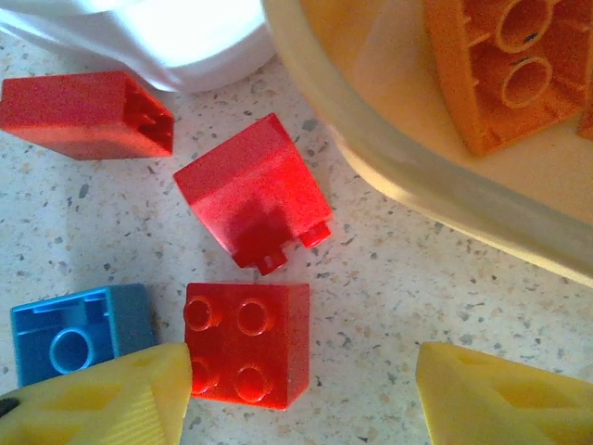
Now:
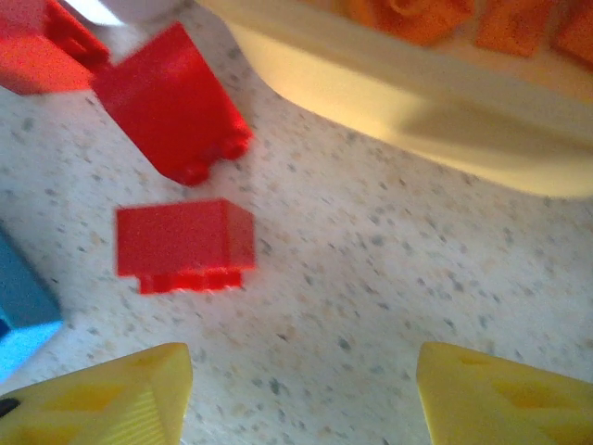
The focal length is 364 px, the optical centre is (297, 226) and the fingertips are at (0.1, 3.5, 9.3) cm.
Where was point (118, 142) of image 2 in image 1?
[182, 216]
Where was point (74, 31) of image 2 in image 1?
[145, 104]
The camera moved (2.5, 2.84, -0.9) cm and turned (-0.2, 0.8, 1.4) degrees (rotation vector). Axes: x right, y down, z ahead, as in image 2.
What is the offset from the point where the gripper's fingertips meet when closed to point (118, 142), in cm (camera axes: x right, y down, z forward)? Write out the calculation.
Same point in image 1: (182, 216)
Lens distortion: small
Corrected for the turn = (182, 216) rotated by (0.2, -0.8, -1.4) degrees = (176, 218)
Disparity in y = 218 - 142 = 76 px
Pixels from centre = 218 - 226 = -8 px
Depth = (focal length * move down - pixels from centre * move ahead) / disparity = (364 * 2.84 - (-8) * (-0.9)) / 76 = (1033.76 - 7.2) / 76 = 1026.56 / 76 = 13.5 cm
Right of the camera = (x - centre x) * depth / focal length = (118 - 297) * 13.5 / 364 = -6.6 cm
Down from the camera = (y - centre y) * depth / focal length = (142 - 226) * 13.5 / 364 = -3.1 cm
From the fingertips = (right, down, depth) - fingertips = (-6.6, -3.1, 13.5) - (0.1, 3.5, 9.3) = (-6.7, -6.6, 4.2) cm
Between the fingers? no
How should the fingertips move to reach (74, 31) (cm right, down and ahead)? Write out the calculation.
Same point in image 1: (145, 104)
Lens distortion: small
Corrected for the turn = (145, 104) rotated by (0.2, -0.8, -1.4) degrees = (136, 106)
Disparity in y = 106 - 31 = 75 px
Pixels from centre = 106 - 226 = -120 px
Depth = (focal length * move down - pixels from centre * move ahead) / disparity = (364 * 2.84 - (-120) * (-0.9)) / 75 = (1033.76 - 108) / 75 = 925.76 / 75 = 12.3 cm
Right of the camera ≈ -7.7 cm
Down from the camera ≈ -6.7 cm
From the fingertips = (right, down, depth) - fingertips = (-7.7, -6.7, 12.3) - (0.1, 3.5, 9.3) = (-7.8, -10.2, 3.0) cm
Between the fingers? no
